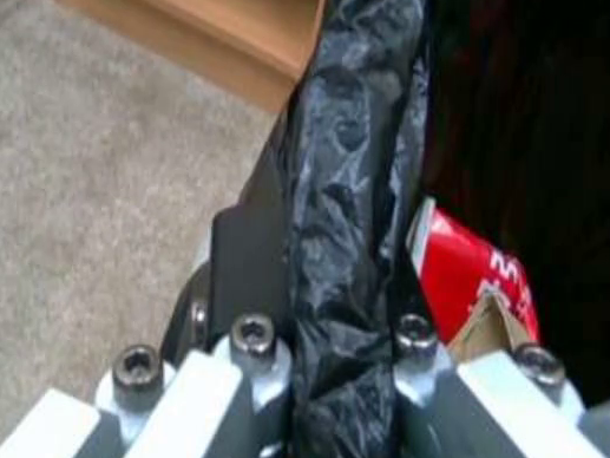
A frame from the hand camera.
the depth at the spot at pixel x=10, y=72?
62.0 centimeters
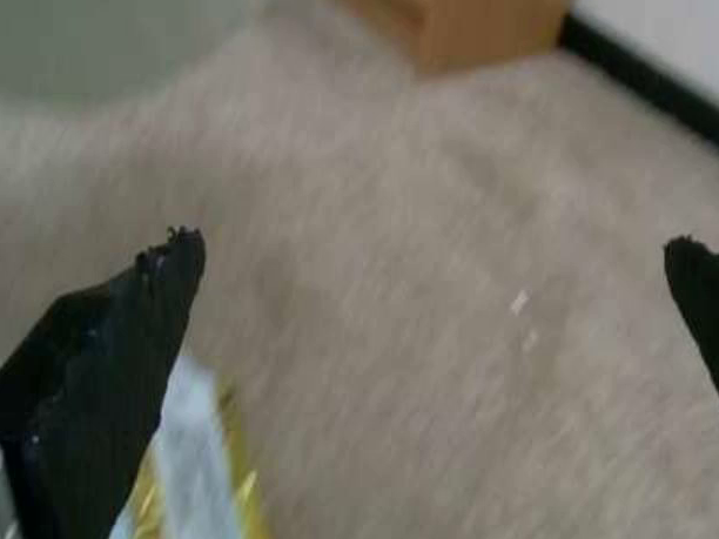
the depth at the spot at pixel x=236, y=480?
27.7 centimeters
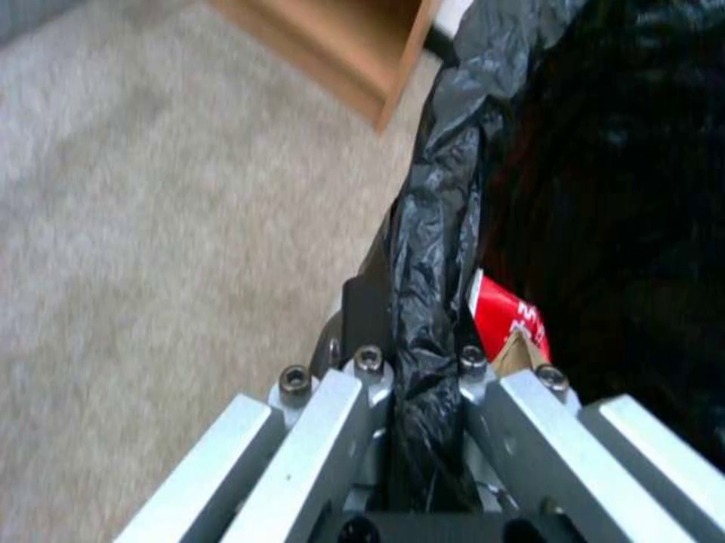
the depth at the spot at pixel x=662, y=279?
22.2 centimeters
